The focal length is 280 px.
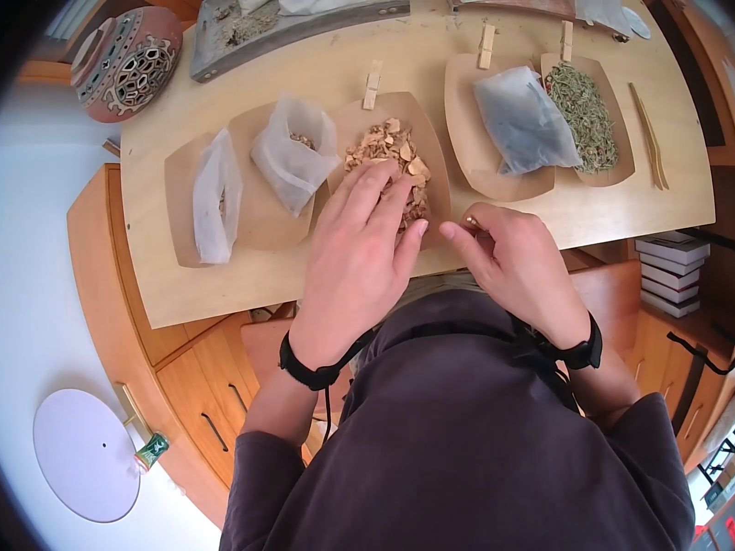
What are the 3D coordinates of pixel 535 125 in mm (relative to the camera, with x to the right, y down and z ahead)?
(166, -156, 220)

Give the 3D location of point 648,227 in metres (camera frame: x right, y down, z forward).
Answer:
(0.398, -0.076, 0.247)

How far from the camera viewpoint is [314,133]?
269 mm

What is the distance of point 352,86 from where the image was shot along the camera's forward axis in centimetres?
28.9

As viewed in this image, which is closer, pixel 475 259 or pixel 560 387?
pixel 475 259

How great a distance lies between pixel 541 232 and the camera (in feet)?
0.662

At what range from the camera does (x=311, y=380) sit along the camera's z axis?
245 mm

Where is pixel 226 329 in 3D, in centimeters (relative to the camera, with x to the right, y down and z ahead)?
(-54.9, 20.1, 97.9)

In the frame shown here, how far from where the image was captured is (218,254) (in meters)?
0.291

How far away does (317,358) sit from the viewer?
0.234 metres

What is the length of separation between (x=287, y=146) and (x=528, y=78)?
0.249 m

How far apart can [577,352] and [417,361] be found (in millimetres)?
168

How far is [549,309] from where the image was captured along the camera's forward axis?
0.195m

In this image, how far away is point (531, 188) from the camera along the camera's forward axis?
0.256 m

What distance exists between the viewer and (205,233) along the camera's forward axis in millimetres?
303

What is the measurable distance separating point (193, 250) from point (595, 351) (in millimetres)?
477

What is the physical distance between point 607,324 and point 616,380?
50.0 centimetres

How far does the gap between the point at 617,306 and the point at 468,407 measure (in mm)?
653

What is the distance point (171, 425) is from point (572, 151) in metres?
1.086
